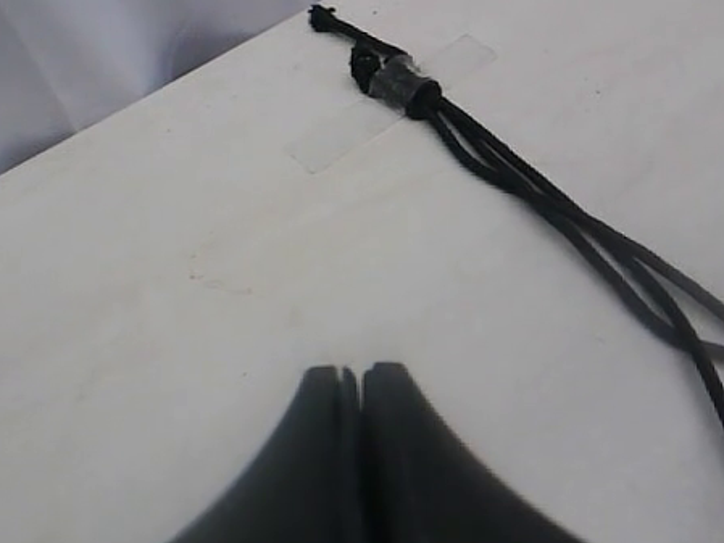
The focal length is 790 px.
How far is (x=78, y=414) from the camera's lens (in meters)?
0.391

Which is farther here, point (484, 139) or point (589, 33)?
point (589, 33)

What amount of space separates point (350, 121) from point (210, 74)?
11.1 centimetres

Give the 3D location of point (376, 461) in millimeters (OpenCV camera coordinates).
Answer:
(2, 22, 93)

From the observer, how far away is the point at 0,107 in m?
0.472

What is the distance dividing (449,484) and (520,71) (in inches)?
16.62

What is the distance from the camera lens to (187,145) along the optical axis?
484 millimetres

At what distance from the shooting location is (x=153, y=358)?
40.1 cm

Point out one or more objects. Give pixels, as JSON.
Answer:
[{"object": "clear tape", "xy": [326, 139]}]

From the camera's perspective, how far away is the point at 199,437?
37.2 centimetres

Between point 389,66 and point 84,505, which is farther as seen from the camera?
point 389,66

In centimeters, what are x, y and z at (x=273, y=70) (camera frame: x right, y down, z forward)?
(-5.8, -13.1, 51.1)

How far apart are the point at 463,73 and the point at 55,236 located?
0.260 meters

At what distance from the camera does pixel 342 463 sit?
0.088 m

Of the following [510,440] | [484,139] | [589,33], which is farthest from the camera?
[589,33]

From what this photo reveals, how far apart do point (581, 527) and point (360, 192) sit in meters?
0.207

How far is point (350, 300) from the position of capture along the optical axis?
400 millimetres

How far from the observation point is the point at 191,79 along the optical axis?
51.9 centimetres
